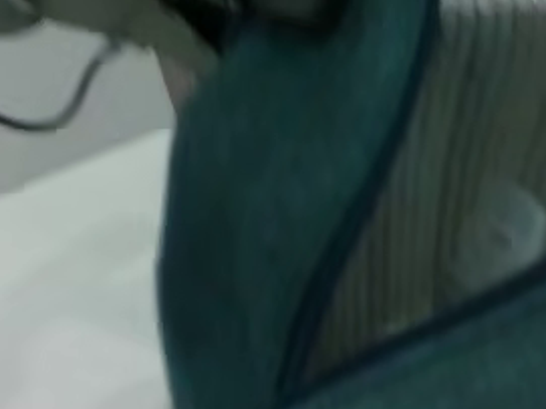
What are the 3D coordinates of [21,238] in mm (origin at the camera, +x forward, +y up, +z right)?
(770, -22, -159)

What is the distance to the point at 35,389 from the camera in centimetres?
60.7

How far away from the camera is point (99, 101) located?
146.7 centimetres

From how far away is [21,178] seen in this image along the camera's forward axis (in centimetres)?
147.3

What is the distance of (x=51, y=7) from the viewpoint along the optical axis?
1.292 feet

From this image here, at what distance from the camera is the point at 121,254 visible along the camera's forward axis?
2.352 ft

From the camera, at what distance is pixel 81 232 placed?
75.5 centimetres

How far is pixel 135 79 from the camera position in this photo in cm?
147.2

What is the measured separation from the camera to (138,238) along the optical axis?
73.1 cm

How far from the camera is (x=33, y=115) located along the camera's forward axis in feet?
4.729

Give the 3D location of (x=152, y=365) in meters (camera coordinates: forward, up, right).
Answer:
(0.602, -0.079, -0.059)
